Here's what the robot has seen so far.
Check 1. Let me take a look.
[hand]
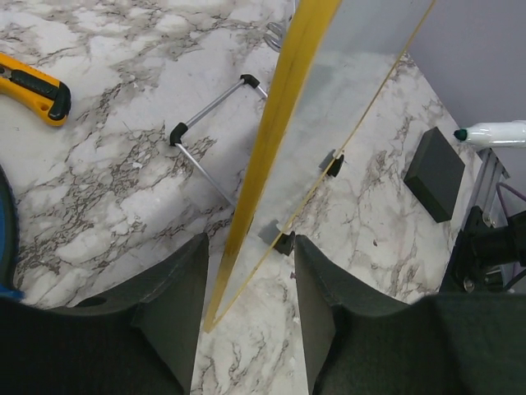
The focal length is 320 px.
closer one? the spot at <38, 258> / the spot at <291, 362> The spot at <38, 258>
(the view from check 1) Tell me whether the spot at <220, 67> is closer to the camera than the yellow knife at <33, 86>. Nope
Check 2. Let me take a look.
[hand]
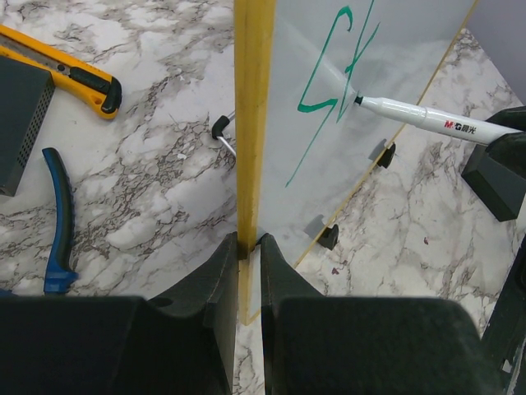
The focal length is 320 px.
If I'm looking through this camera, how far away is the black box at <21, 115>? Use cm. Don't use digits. Twenty-four centimetres
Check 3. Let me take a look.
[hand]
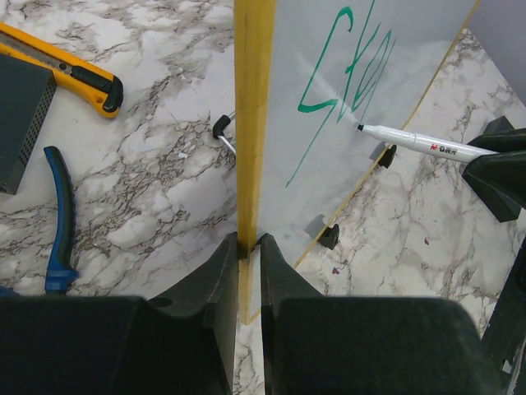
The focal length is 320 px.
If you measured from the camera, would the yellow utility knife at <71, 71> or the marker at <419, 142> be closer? The marker
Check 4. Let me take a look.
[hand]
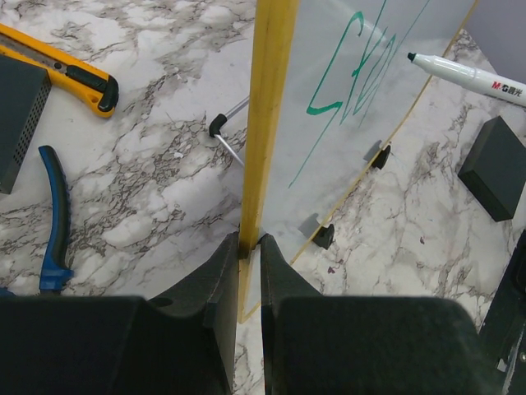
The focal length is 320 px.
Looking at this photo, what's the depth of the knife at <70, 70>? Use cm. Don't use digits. Twenty-seven centimetres
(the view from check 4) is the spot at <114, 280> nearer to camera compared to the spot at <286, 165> Nope
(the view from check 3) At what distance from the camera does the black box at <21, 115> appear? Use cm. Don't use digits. Twenty-four centimetres
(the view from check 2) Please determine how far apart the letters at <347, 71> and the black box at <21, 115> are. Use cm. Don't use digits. Twenty-five centimetres
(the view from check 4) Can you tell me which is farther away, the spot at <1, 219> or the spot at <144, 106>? The spot at <144, 106>
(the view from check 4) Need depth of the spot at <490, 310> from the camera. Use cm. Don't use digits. Forty-four centimetres
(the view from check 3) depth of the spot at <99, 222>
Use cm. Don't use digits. Twenty-six centimetres
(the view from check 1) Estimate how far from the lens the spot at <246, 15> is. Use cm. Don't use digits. Forty-four centimetres
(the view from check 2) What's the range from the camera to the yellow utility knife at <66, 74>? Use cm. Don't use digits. Twenty-seven centimetres
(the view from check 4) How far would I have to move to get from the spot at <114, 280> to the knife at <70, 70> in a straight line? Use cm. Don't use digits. Eighteen centimetres
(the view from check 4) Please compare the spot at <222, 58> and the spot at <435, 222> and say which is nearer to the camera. The spot at <222, 58>
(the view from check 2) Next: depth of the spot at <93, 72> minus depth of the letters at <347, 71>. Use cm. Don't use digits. Sixteen centimetres
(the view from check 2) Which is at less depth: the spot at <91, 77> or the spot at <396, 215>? The spot at <91, 77>
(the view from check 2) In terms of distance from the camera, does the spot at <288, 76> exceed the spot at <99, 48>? Nope
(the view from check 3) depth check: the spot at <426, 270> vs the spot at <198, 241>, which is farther The spot at <426, 270>
